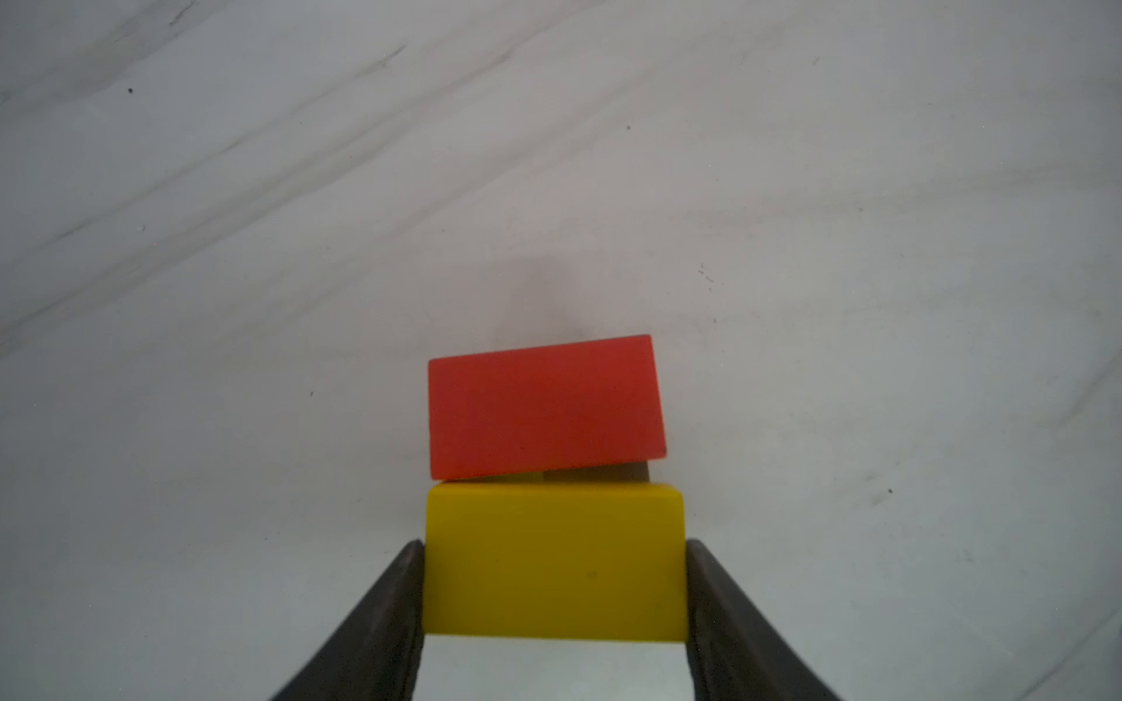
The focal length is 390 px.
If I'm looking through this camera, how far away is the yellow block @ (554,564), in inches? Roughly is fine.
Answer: around 4 inches
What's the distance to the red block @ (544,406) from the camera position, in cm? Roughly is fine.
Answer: around 10 centimetres
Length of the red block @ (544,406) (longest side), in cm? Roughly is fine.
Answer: around 6 centimetres
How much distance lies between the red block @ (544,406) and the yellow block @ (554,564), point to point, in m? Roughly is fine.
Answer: around 0.03 metres
